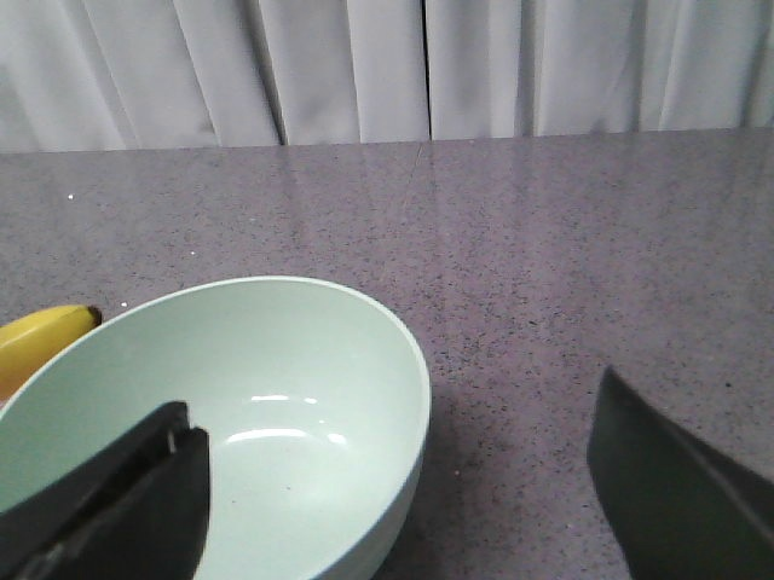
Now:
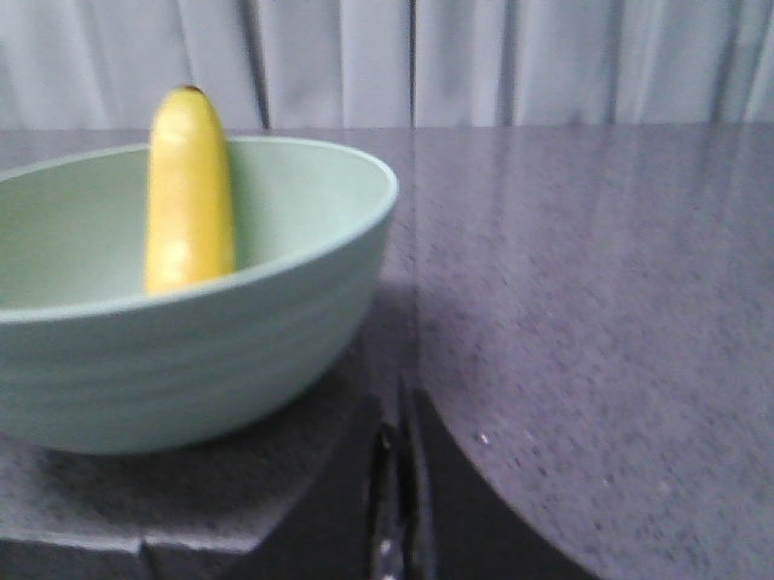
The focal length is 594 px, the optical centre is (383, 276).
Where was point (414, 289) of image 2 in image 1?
[446, 396]
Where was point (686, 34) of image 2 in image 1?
[715, 36]
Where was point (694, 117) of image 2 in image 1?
[722, 122]
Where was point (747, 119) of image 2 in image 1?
out of view
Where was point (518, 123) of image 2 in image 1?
[539, 133]
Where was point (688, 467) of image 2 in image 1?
out of view
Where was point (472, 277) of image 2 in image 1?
[501, 377]
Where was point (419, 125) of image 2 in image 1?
[436, 137]
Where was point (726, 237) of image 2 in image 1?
[752, 314]
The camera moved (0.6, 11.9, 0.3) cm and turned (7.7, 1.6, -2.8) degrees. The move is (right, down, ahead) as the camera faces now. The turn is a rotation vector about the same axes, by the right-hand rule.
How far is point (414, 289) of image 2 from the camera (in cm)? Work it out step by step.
In image 1: (446, 396)
Lens distortion: small
Without the rotation = (446, 396) rotated by (-7.7, -1.6, 2.8) degrees = (423, 484)
Parallax in y = 484 - 289 = 195 px
Pixels from centre = 484 - 276 = 208 px
Depth = (focal length · move down - pixels from centre · move ahead) / parallax = (594 · 11.9 - 208 · 0.3) / 195 = (7068.6 - 62.4) / 195 = 7006.2 / 195 = 35.9 cm
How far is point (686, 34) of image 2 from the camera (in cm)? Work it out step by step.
In image 1: (715, 36)
Lens distortion: small
Without the rotation = (715, 36) rotated by (-7.7, -1.6, 2.8) degrees = (689, 142)
Parallax in y = 142 - 34 = 108 px
Pixels from centre = 142 - 276 = -134 px
Depth = (focal length · move down - pixels from centre · move ahead) / parallax = (594 · 11.9 - (-134) · 0.3) / 108 = (7068.6 - (-40.2)) / 108 = 7108.8 / 108 = 65.8 cm
